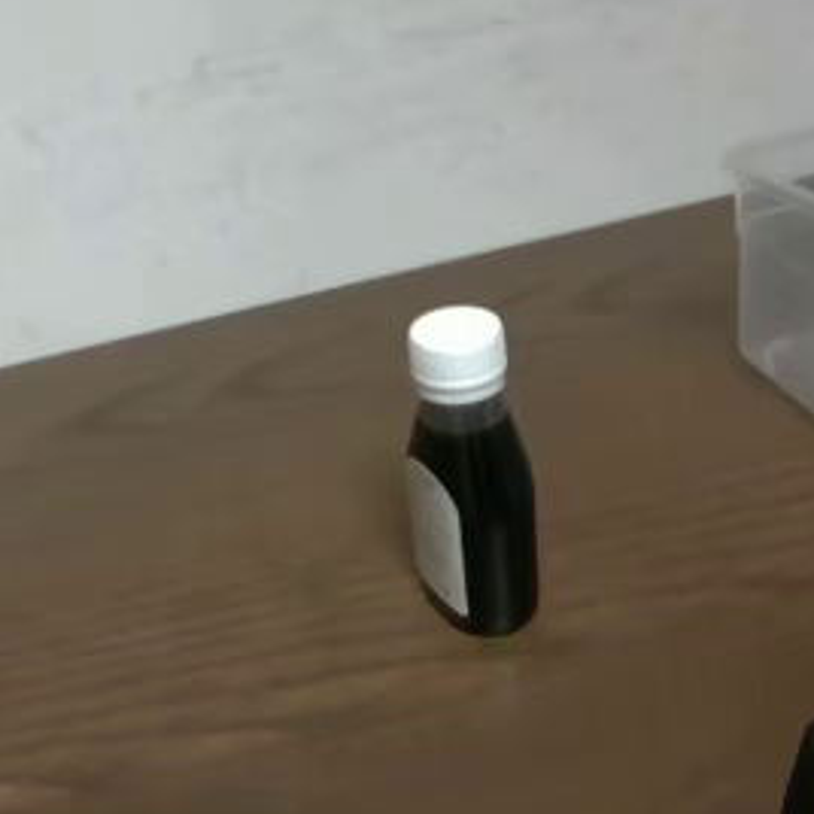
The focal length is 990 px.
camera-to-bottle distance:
12.3 inches.
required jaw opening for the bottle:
1.6 inches.
